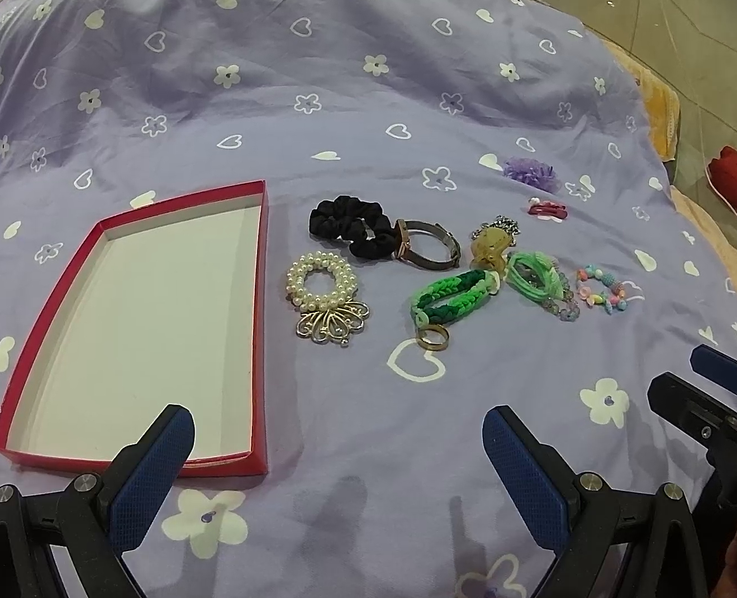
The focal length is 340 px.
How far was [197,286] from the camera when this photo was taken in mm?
262

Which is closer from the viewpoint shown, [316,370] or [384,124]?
[316,370]

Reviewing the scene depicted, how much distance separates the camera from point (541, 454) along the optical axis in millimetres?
78

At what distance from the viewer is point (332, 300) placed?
24.4 cm

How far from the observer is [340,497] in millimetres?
142

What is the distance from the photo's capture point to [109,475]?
58 mm

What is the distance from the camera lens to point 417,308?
241mm

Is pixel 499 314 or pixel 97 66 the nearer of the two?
pixel 499 314

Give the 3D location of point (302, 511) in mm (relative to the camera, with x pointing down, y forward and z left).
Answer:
(97, 134, 29)

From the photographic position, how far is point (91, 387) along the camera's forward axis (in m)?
0.185

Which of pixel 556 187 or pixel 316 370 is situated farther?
pixel 556 187

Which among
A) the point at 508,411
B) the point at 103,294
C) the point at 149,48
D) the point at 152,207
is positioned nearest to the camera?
the point at 508,411

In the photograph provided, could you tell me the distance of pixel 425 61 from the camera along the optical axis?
482 millimetres

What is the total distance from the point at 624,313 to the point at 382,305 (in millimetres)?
225

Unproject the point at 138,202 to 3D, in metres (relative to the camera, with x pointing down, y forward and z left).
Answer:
(-0.129, 0.360, 0.292)

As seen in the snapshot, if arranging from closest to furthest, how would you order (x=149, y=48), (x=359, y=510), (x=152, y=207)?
(x=359, y=510)
(x=152, y=207)
(x=149, y=48)

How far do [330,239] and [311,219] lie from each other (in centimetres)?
2.8

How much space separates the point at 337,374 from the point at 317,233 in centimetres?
14.7

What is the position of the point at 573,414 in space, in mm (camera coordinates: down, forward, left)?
(71, 183, -131)

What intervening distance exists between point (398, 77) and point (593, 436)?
572mm

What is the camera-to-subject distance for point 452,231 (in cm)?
33.3

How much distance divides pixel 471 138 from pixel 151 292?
49.3cm

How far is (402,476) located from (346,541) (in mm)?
43
